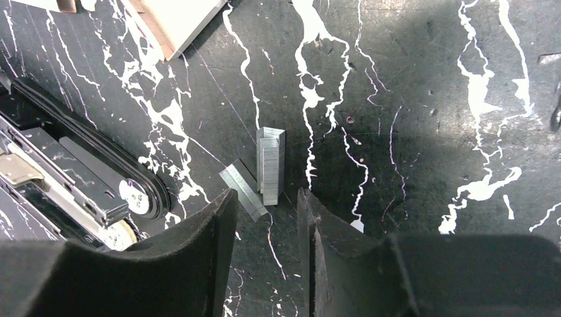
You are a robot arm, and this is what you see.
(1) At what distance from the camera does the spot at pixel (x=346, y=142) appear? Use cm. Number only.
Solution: 13.3
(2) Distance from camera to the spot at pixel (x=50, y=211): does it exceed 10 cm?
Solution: yes
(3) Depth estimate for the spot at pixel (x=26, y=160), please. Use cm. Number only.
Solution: 25.4
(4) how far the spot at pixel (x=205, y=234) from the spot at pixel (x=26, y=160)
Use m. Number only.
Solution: 0.265
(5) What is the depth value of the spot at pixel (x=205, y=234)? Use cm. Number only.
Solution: 8.8
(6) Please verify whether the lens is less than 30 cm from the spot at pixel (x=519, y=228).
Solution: yes
